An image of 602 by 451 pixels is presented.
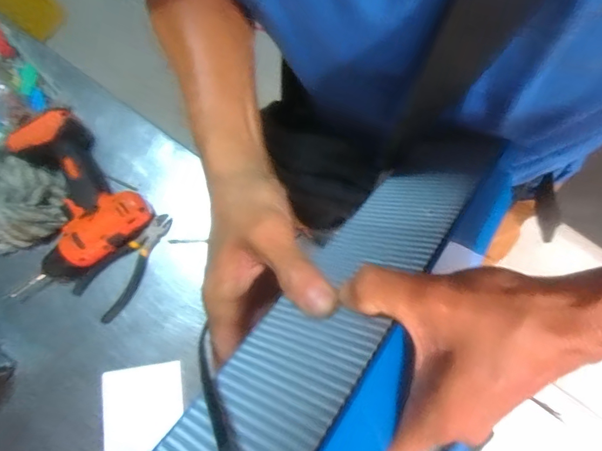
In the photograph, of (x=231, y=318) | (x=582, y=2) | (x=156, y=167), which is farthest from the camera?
(x=156, y=167)

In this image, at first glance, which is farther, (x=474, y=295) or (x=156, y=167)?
(x=156, y=167)

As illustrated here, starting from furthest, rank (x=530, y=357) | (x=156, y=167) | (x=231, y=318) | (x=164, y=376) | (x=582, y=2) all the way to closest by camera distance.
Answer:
(x=156, y=167), (x=164, y=376), (x=231, y=318), (x=530, y=357), (x=582, y=2)

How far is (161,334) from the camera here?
533 millimetres

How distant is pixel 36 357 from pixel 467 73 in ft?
1.909

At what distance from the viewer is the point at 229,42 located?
11.99 inches

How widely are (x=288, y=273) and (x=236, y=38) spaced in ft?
0.634

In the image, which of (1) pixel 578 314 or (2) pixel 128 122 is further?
(2) pixel 128 122

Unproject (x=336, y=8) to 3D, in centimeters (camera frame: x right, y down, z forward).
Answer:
(2.0, -12.0, 22.6)

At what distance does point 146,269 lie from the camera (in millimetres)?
543

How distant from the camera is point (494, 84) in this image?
0.768 ft

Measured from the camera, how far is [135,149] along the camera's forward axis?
58.5cm

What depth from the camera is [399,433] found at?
0.709ft

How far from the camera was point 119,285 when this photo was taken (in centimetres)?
53.9

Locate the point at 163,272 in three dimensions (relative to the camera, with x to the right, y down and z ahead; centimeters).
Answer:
(-18.1, 6.2, 54.5)

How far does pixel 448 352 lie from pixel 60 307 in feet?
1.685

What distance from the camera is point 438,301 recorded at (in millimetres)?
188

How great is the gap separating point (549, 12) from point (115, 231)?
50.0 cm

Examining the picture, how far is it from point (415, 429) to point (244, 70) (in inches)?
10.44

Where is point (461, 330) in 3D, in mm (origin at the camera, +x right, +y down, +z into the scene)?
(74, 49, 188)

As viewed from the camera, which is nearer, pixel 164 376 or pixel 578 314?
pixel 578 314

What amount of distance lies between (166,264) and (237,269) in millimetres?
331

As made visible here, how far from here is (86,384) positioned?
1.718ft
